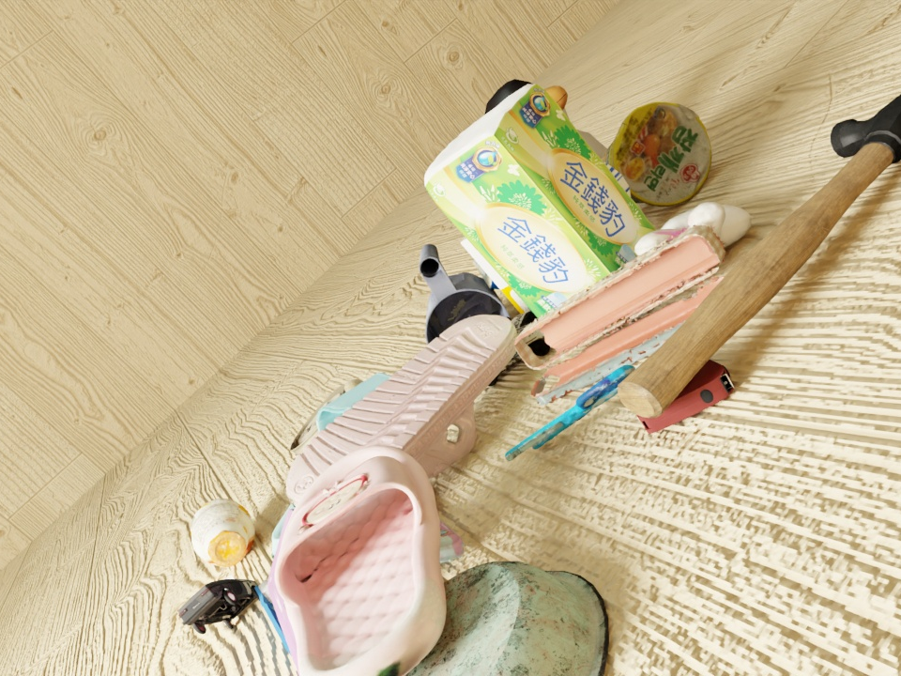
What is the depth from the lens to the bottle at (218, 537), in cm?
89.2
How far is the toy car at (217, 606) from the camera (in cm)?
73.3
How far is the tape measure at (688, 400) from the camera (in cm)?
52.3
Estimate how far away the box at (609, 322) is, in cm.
63.7
